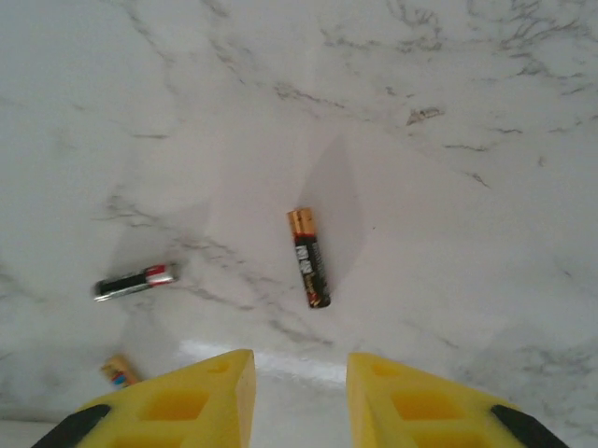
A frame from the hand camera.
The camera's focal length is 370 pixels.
<question>Image-space vertical direction needed to move the marble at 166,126 onto the gold battery at 117,369: up or down?</question>
<answer>down</answer>
<question>Imagine someone sliding the coppery battery at 302,223 over to the dark battery at 161,274. Right or left, in the image?</question>
<answer>left</answer>
<question>To put the marble at the dark battery at 161,274, which way in the frame must it move? Answer with up or down.</question>
<answer>down</answer>
<question>With respect to the image's vertical axis, is the coppery battery at 302,223 displaced down or up from the marble?</question>
<answer>down</answer>
<question>In terms of the image's left and right, which way does the marble go to reach the coppery battery at 302,223?</question>
<answer>right</answer>
<question>To reach the coppery battery at 302,223, which way would the gold battery at 117,369 need to slide across the image, right or left?</question>
<answer>right</answer>
